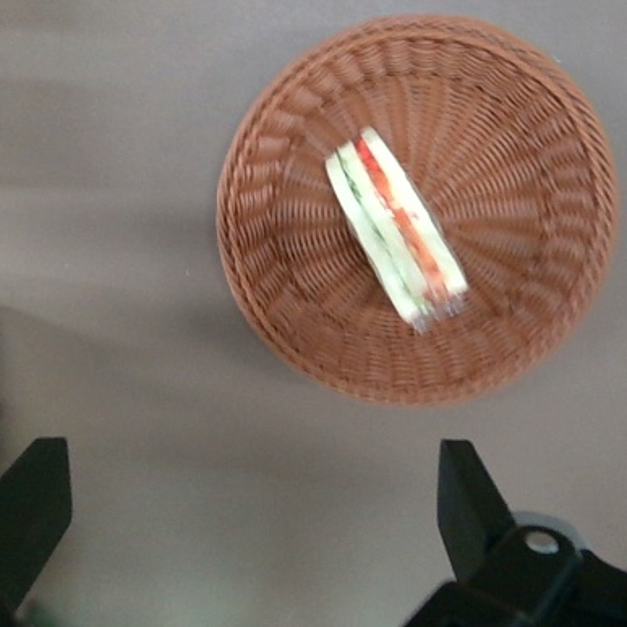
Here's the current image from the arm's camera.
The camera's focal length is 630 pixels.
Which way, right or left, is the correct direction to pan the camera to centre the basket at (528,174)? -> right
From the camera's view, which way would the sandwich have to be slid to move it away from the gripper, right or left? -> right
